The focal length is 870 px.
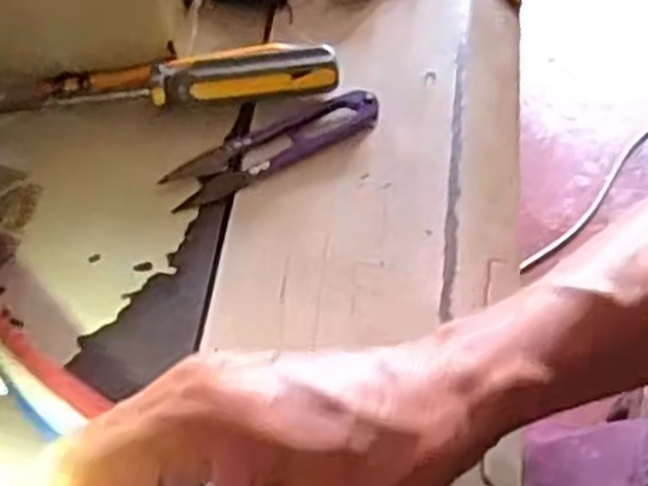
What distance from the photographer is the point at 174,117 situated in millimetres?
400

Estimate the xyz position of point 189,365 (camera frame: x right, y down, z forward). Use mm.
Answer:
(-39, 35, 254)

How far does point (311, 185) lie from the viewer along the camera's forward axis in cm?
37.7

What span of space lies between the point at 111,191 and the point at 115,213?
0.51 inches

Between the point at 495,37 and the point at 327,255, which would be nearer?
the point at 327,255

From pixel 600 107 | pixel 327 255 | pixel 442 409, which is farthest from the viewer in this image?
pixel 600 107

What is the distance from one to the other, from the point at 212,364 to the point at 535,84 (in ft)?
4.255

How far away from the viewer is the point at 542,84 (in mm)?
1460

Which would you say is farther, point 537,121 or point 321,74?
point 537,121

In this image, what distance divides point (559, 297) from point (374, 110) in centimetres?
15.0

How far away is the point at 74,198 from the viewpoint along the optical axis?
38.3 cm

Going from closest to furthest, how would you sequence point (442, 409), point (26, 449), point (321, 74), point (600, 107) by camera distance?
point (442, 409) → point (26, 449) → point (321, 74) → point (600, 107)

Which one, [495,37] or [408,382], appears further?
[495,37]

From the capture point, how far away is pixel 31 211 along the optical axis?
381 mm

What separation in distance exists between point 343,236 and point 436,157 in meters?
0.063

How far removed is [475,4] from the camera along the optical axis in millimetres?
442

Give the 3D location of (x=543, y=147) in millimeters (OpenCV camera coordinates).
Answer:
(346, -151, 1366)

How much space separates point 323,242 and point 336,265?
0.012 m

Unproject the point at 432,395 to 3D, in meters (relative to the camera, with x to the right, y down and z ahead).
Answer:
(0.032, 0.044, 0.253)

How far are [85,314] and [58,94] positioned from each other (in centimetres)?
11.7

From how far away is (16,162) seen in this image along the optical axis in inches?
15.43

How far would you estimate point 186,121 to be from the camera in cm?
40.0

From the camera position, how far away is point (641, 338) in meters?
0.295
